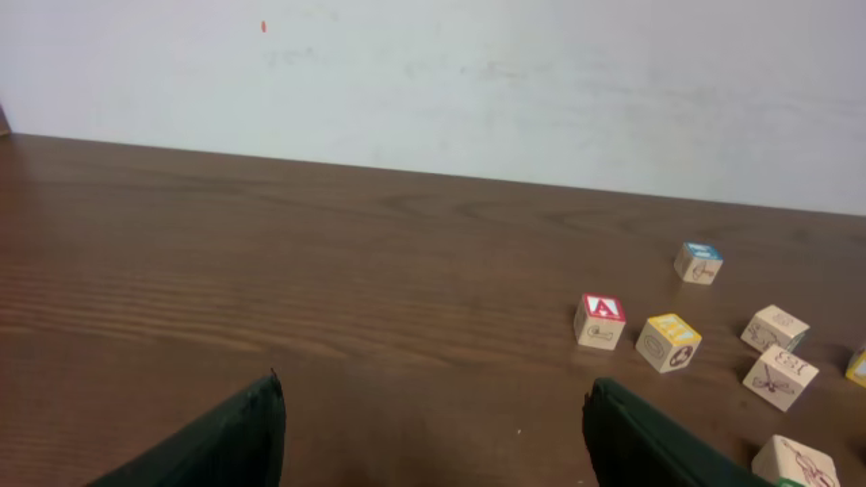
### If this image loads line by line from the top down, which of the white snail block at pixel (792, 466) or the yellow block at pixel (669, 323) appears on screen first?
the yellow block

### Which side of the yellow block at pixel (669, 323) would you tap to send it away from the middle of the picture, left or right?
left

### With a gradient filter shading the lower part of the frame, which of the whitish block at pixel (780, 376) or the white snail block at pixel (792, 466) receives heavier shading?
the white snail block

